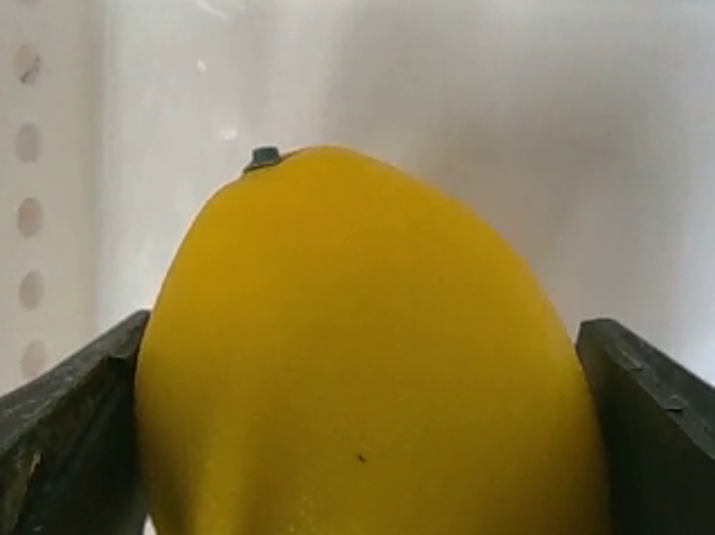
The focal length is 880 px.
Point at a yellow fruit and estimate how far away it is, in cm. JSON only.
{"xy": [372, 439], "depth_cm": 10.2}
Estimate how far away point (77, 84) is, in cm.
17.5
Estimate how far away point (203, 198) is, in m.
0.187
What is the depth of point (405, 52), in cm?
17.2
